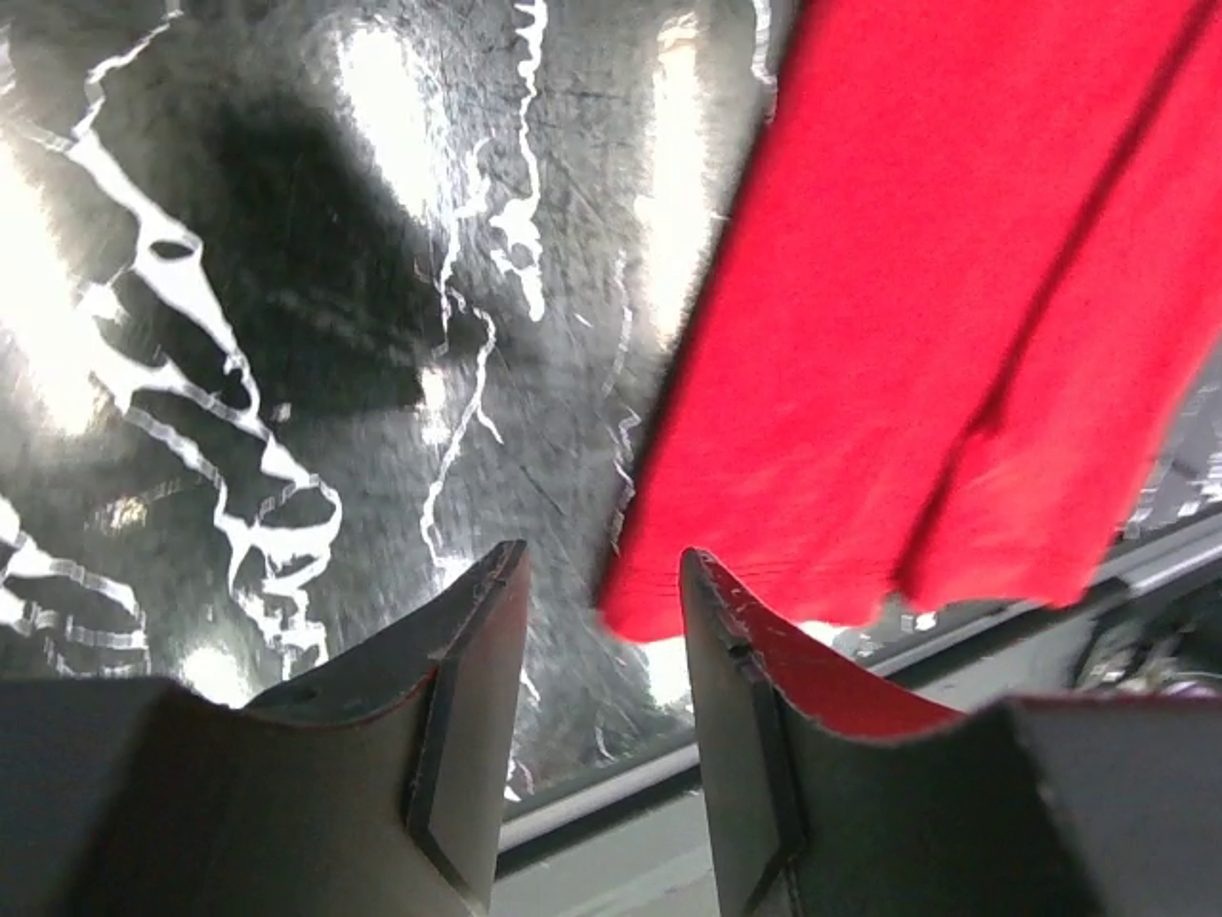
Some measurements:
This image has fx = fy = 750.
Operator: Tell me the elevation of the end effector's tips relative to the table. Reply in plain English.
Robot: The fingertips are 50 mm off the table.
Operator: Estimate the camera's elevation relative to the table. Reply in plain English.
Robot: The camera is 154 mm above the table.
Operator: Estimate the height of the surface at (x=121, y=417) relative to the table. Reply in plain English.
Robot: The surface at (x=121, y=417) is 0 mm above the table.
